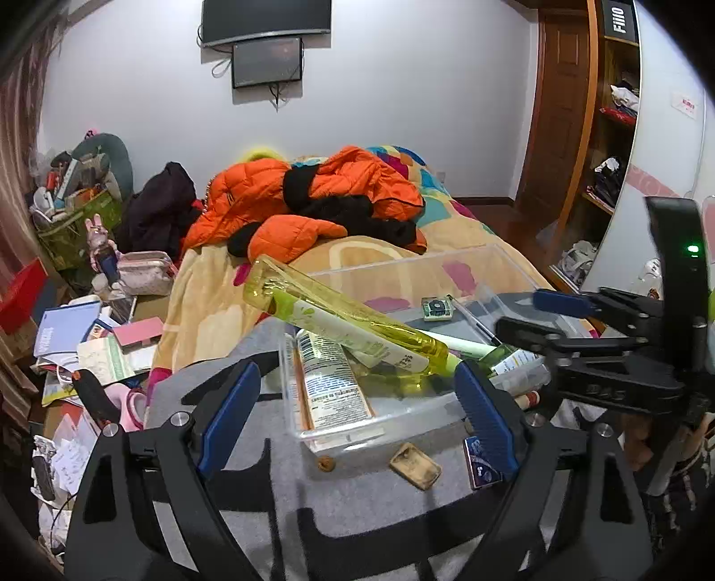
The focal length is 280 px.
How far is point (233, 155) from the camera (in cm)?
141.6
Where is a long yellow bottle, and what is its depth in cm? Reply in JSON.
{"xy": [276, 289], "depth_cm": 18.9}
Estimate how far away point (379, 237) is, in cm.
63.6
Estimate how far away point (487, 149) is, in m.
1.880
